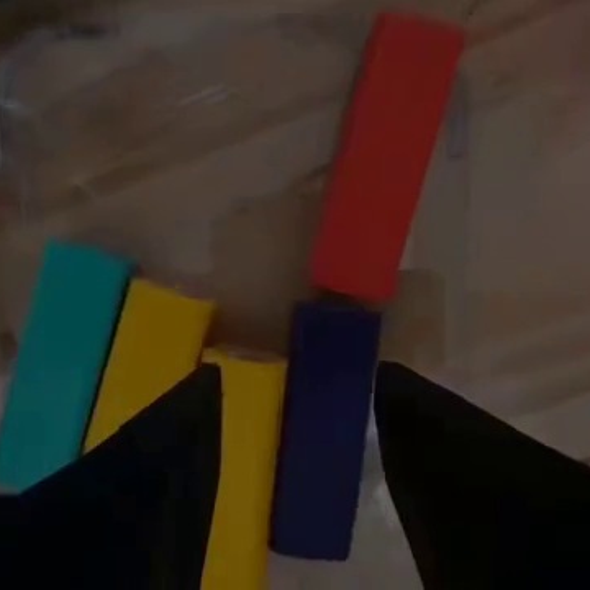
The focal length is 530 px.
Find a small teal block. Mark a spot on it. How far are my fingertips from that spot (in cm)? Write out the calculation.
Where the fingertips would meet: at (306, 392), depth ≈ 11.0 cm
Small teal block: at (84, 277), depth ≈ 14.9 cm
Ahead = object depth - fingertip depth = 14.9 - 11.0 = 3.9 cm
Right of the fingertips ≈ -5.9 cm
Down from the fingertips ≈ -2.5 cm
Total distance = √(ahead² + right² + down²) = √(3.9² + (-5.9)² + (-2.5)²) = 7.5 cm
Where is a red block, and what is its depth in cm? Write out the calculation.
Pixel: (397, 108)
Edge pixels: (342, 144), (425, 168)
Span in the image = √((425 - 342)² + (168 - 144)²) = 86 px
Actual span ≈ 2.4 cm
Distance = focal length · actual span / span in the image = 530 · 2.4 / 86 = 14.8 cm
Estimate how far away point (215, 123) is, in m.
0.160
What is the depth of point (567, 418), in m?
0.168
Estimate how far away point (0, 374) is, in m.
0.171
